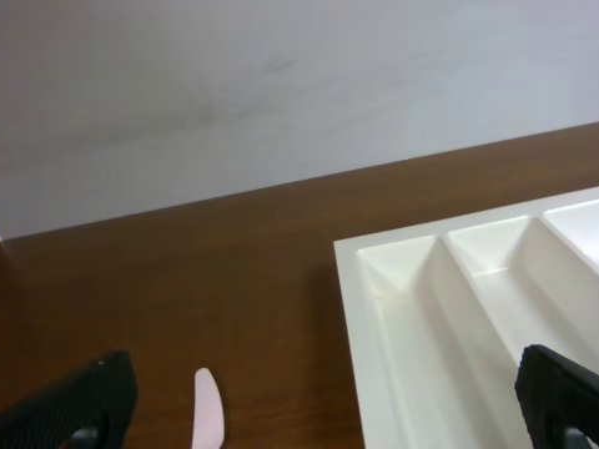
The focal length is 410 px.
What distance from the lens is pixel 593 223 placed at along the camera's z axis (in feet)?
1.076

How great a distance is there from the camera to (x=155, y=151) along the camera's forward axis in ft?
1.995

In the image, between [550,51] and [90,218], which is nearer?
[550,51]

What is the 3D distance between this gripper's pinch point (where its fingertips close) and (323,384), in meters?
0.216

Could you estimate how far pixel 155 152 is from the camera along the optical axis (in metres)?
0.609

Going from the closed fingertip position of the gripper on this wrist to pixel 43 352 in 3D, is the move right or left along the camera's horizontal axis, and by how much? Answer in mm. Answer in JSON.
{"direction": "left", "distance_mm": 255}

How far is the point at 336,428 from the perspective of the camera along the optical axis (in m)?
0.262

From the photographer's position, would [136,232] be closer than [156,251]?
No

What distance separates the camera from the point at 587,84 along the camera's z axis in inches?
21.10

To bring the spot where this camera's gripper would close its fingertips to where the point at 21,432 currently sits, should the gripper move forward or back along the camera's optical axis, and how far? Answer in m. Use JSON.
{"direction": "back", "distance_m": 0.030}

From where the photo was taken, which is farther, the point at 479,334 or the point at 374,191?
the point at 374,191

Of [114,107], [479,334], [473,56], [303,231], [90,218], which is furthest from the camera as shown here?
[90,218]

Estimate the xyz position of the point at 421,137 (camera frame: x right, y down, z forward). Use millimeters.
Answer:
(180, -127, 584)

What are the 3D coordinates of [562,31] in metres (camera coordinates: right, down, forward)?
(0.348, -0.256, 0.507)

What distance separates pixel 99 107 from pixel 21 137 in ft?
0.420

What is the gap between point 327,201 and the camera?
21.43 inches

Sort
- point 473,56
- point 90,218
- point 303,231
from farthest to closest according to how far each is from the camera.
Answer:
point 90,218 → point 473,56 → point 303,231

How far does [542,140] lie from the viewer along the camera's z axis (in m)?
0.553

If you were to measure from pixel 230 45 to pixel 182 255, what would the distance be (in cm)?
27.8

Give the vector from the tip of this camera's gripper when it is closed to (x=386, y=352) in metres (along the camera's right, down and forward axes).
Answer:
(0.060, 0.063, 0.208)

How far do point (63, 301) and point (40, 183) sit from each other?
24.5cm

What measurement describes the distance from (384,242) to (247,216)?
0.261 meters

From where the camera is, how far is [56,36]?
543 mm

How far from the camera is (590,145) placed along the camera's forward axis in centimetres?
50.8

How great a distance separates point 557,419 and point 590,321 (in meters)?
0.237

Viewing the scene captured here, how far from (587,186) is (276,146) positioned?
400 millimetres

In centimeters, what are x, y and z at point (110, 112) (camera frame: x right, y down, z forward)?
(-26.2, -15.6, 58.5)
